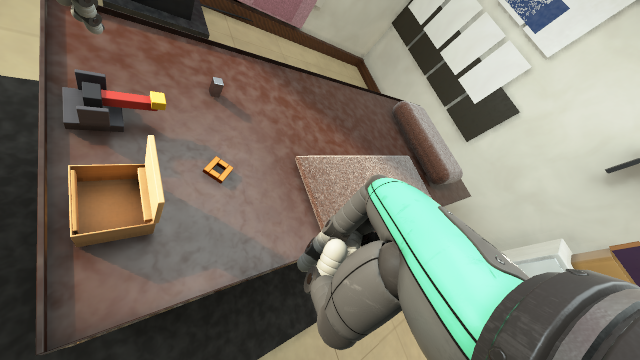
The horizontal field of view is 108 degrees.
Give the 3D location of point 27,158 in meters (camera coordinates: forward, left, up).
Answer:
(0.973, 1.223, 0.090)

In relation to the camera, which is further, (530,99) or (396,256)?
(530,99)

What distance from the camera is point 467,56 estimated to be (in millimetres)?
2481

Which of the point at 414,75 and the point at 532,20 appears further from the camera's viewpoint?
the point at 414,75

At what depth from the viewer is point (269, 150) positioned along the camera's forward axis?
828 mm

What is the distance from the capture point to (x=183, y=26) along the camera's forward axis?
1.553 meters

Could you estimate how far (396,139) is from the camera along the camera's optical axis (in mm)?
1483

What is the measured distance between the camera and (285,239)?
0.704m

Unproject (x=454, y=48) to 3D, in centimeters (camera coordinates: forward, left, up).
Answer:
(256.7, -148.3, 145.0)

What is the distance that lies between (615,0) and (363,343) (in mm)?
3099

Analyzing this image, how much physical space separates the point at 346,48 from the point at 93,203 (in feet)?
11.226

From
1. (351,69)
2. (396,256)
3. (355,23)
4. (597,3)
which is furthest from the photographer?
(351,69)

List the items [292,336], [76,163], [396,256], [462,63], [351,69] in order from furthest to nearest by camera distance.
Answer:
[351,69] → [462,63] → [292,336] → [76,163] → [396,256]

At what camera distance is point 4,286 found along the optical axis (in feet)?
2.611

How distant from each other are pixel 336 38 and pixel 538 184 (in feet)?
8.998

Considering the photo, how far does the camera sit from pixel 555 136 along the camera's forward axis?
2056 mm

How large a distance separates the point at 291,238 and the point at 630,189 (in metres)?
2.680

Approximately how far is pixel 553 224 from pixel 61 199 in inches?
122.64

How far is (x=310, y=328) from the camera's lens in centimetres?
134.8

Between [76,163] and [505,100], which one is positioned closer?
[76,163]

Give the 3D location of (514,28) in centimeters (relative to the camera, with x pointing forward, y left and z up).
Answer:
(220.9, -184.5, 143.7)

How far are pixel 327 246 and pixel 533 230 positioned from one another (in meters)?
2.918

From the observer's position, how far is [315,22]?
2.704m
